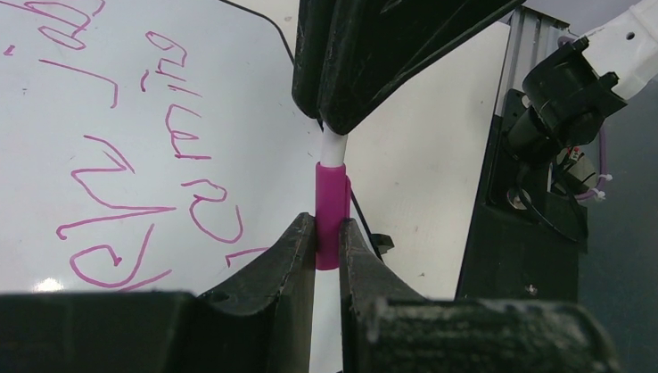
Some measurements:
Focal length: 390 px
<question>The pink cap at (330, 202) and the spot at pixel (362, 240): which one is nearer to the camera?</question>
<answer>spot at pixel (362, 240)</answer>
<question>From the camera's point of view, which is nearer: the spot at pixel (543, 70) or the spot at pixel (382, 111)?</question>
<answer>spot at pixel (543, 70)</answer>
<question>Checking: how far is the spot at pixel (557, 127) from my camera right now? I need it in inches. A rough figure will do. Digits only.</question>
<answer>15</answer>
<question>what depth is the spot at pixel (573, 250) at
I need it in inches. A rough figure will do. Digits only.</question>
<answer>17</answer>
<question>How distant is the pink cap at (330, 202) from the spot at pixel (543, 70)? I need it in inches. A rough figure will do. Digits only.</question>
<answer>14</answer>
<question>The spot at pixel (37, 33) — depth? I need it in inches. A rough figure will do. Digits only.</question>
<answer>11</answer>
